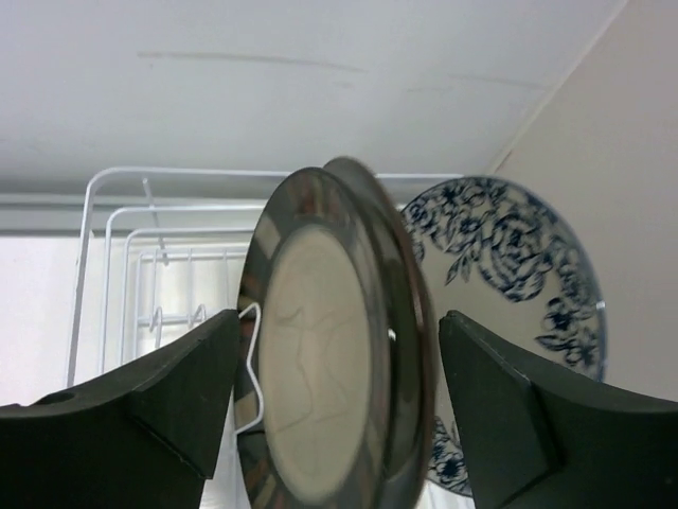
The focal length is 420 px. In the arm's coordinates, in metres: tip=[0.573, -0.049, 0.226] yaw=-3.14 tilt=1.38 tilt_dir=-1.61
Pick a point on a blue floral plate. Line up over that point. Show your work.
Blue floral plate: at (509, 255)
Going straight down, the gripper lands at: (300, 384)
Error right in the picture ≈ 0.129 m
Error up in the picture ≈ 0.083 m
Picture right, in the arm's axes = (cos(yaw), sin(yaw)) = (cos(-3.14), sin(-3.14)) = (-1.000, -0.002)
Picture up, in the arm's axes = (-sin(yaw), cos(yaw)) = (0.002, -1.000)
Move = error right * picture right + error up * picture up = 0.129 * (-1.000, -0.002) + 0.083 * (0.002, -1.000) = (-0.129, -0.083) m
Target = tip + move = (0.573, -0.049) + (-0.129, -0.083) = (0.444, -0.132) m
Length of the move = sqrt((-0.129)^2 + (-0.083)^2) = 0.153 m
Lined up already (within 0.02 m)? 0.153 >= 0.02, so no
